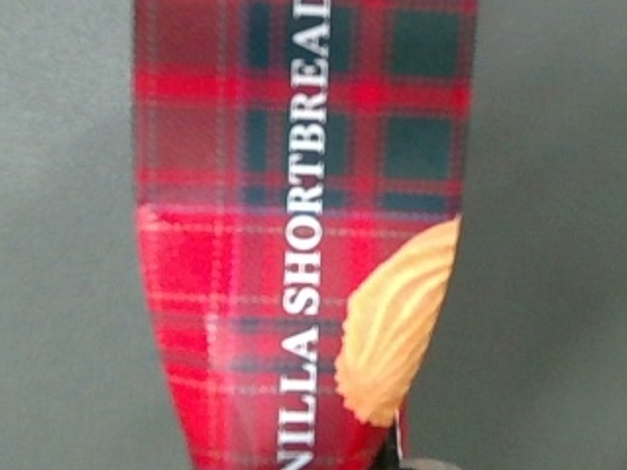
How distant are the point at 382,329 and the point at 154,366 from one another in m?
0.207

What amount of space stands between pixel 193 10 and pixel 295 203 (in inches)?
1.00

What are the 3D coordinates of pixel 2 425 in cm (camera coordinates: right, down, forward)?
(-11.3, 6.9, 29.2)

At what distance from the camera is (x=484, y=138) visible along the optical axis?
27.3 cm

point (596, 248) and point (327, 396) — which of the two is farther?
point (596, 248)

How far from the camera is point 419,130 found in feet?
0.297

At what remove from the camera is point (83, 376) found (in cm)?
28.9

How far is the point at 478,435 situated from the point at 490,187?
0.099 meters

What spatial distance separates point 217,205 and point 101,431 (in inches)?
8.89

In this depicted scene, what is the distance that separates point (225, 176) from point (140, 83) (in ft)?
0.047

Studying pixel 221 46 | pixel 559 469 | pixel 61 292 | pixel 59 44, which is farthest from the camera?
pixel 559 469

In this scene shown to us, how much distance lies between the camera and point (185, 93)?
0.291 ft

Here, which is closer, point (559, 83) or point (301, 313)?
point (301, 313)

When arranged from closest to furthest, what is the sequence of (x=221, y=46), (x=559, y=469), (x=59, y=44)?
(x=221, y=46), (x=59, y=44), (x=559, y=469)

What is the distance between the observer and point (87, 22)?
259 millimetres

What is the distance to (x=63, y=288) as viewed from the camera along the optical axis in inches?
11.05

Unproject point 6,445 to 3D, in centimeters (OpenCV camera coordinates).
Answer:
(-11.2, 7.7, 29.4)

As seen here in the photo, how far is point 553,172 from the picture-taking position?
277 millimetres

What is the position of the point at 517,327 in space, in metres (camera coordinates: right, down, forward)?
(0.079, 0.035, 0.292)

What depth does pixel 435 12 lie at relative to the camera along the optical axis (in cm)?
8.7

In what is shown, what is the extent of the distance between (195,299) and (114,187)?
0.615ft

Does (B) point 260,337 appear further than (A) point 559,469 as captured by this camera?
No

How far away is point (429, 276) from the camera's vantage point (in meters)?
0.096
